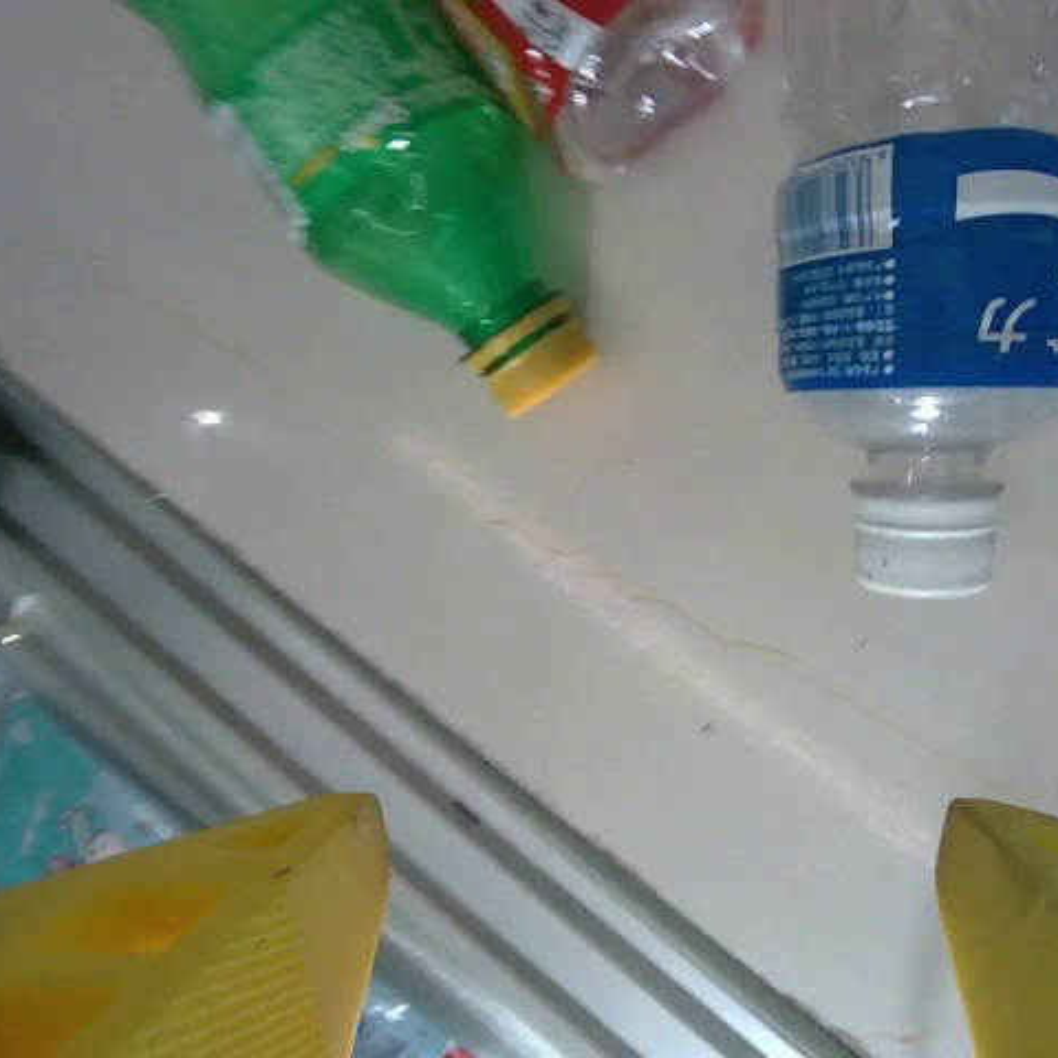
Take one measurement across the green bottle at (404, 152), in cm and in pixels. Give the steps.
Actual span ≈ 5.6 cm
Opposite edges: (291, 232), (489, 93)
Span in the image = √((489 - 291)² + (232 - 93)²) = 242 px
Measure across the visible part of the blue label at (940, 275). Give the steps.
Actual span ≈ 4.4 cm
Opposite edges: (939, 136), (941, 387)
Span in the image = √((941 - 939)² + (387 - 136)²) = 251 px
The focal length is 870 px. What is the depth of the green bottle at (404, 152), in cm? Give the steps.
Depth = focal length × actual span / span in the image = 870 × 5.6 / 242 = 20.1 cm
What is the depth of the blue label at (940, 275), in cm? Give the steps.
Depth = focal length × actual span / span in the image = 870 × 4.4 / 251 = 15.3 cm
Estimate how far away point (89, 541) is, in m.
0.298
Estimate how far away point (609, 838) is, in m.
0.263
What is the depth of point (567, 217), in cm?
23.4
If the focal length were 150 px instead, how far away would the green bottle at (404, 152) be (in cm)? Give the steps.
Depth = focal length × actual span / span in the image = 150 × 5.6 / 242 = 3.5 cm
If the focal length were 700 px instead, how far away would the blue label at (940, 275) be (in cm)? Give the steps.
Depth = focal length × actual span / span in the image = 700 × 4.4 / 251 = 12.3 cm
